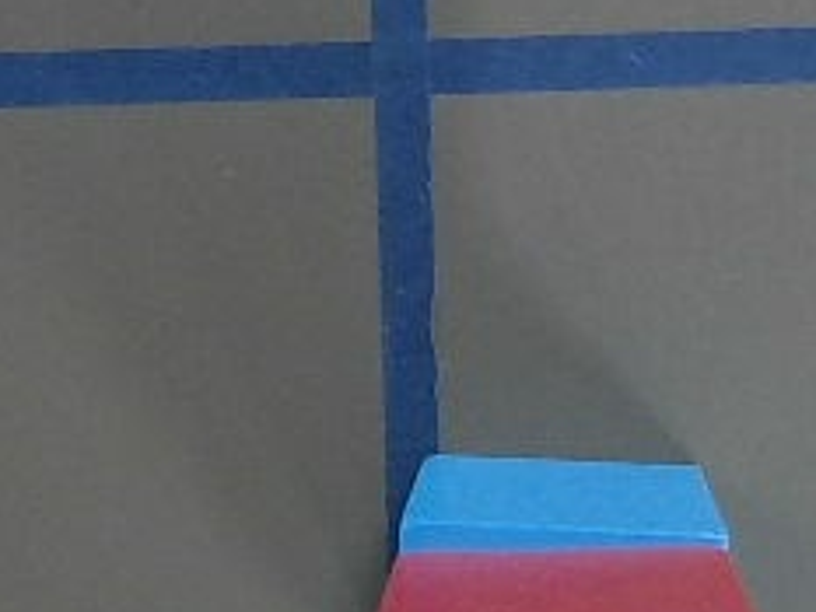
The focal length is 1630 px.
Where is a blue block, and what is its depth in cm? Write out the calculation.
Pixel: (471, 498)
Opposite edges: (408, 503), (716, 503)
Size in the image = 716 - 408 = 308 px
Real size ≈ 5.1 cm
Depth = focal length * real size / size in the image = 1630 * 5.1 / 308 = 27.0 cm
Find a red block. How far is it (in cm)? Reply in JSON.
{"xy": [548, 610], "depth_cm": 21.8}
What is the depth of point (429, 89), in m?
0.294
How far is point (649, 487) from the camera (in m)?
0.278
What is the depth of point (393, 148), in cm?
29.4
